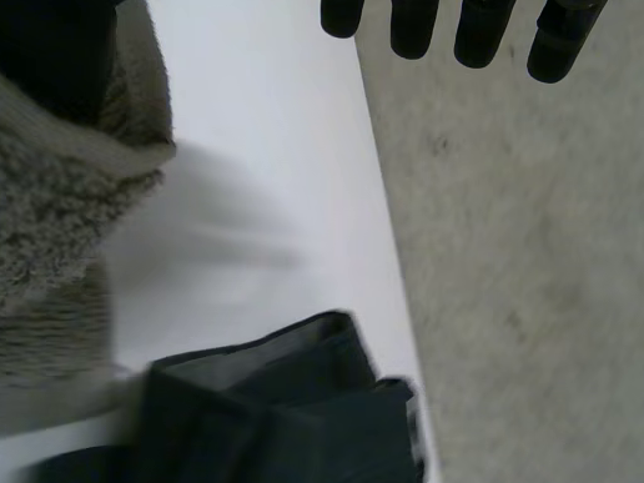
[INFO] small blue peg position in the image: Not in the image
